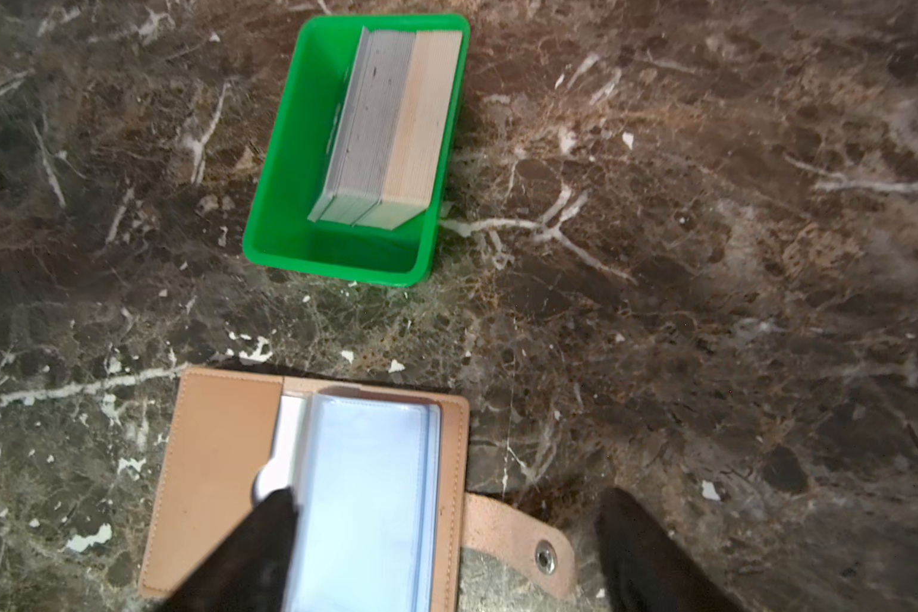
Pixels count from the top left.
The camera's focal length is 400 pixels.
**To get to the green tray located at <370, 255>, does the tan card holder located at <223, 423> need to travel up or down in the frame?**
Up

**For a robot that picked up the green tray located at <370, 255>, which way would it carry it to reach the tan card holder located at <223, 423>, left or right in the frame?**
Left

